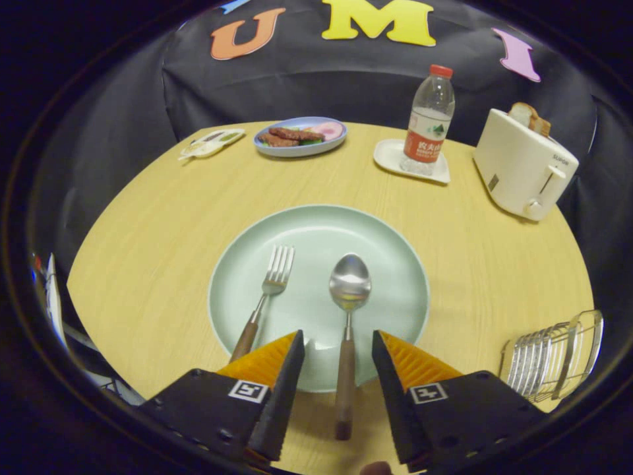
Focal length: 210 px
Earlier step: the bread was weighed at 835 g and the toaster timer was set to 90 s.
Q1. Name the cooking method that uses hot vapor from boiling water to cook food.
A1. Steaming

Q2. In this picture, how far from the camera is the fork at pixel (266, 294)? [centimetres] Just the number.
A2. 18.8

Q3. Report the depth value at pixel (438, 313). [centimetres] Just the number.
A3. 16.8

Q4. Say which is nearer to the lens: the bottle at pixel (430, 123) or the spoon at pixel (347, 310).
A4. spoon

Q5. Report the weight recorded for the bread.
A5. 835 g

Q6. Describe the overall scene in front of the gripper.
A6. A light wooden table holds a large pale green plate with a fork and a spoon on it. Behind and around it are a smaller dish of food, a bottle on a white dish, a white toaster with bread and a metal wire rack. Dark fabric with colorful letters hangs in the background.

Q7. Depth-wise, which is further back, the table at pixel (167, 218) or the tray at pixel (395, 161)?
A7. tray

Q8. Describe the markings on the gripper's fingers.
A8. Each finger has a small square black-and-white marker on it.

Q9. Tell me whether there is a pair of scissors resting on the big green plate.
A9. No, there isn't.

